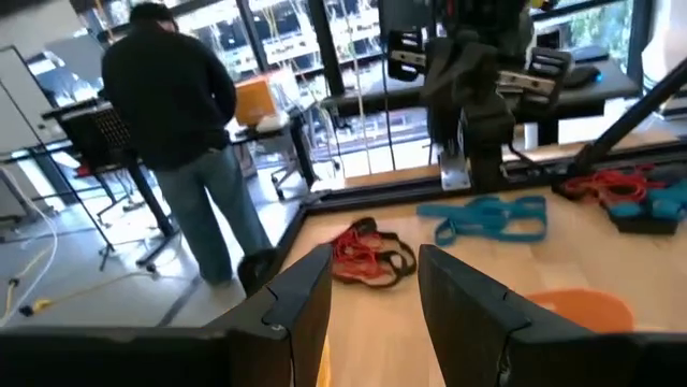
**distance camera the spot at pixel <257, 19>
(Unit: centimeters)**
305.5 centimeters

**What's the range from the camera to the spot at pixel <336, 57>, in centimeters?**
103.5 centimeters

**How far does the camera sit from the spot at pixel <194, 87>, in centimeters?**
147.6 centimeters

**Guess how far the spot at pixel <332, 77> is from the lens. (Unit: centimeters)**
105.4 centimeters

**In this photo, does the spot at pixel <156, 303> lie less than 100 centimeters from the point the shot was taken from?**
no

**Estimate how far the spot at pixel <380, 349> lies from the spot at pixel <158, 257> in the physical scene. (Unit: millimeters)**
2706 millimeters

